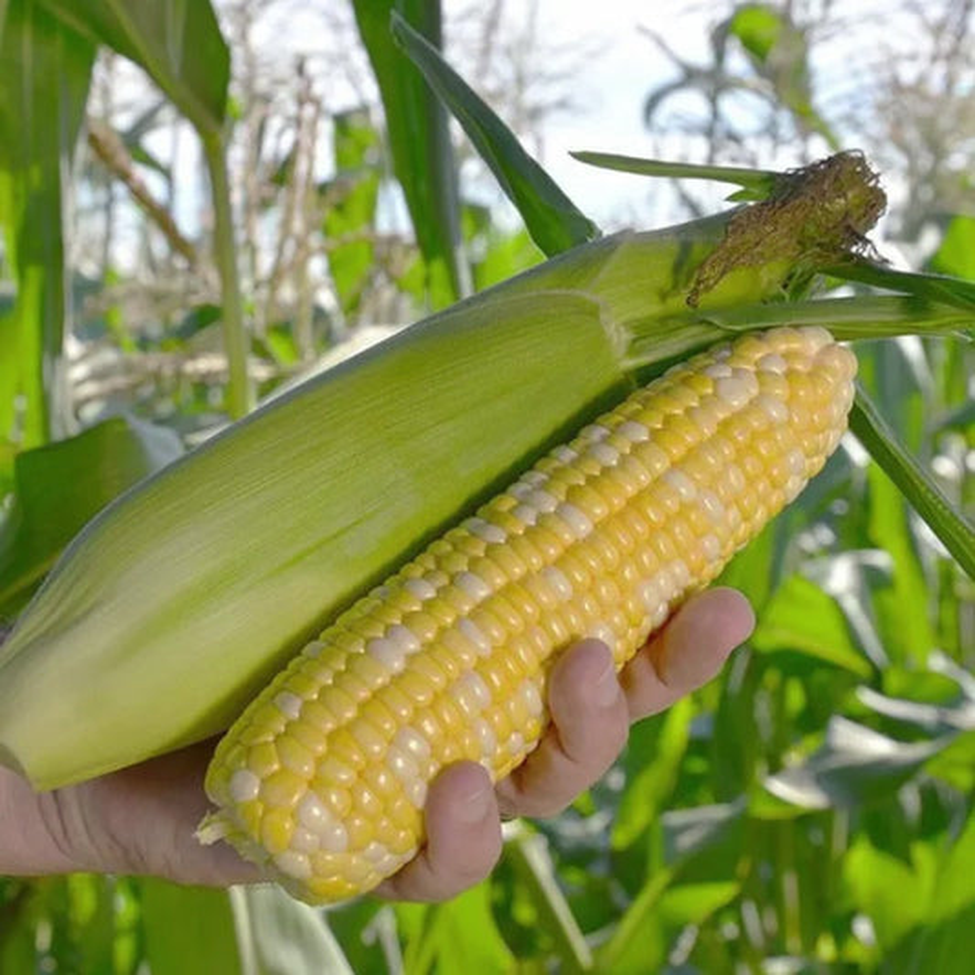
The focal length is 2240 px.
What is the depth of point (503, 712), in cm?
57.3
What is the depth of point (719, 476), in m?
0.59
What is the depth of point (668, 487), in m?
0.59
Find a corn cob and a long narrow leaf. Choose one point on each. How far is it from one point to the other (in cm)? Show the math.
Corn cob: at (518, 608), depth: about 57.2 cm
Long narrow leaf: at (502, 152), depth: about 64.3 cm
Difference across the image: about 12.7 cm
Depth difference = 64.3 - 57.2 = 7.1 cm
Total distance = sqrt(difference across the image^2 + depth difference^2) = sqrt(12.7^2 + 7.1^2) = 14.5 cm
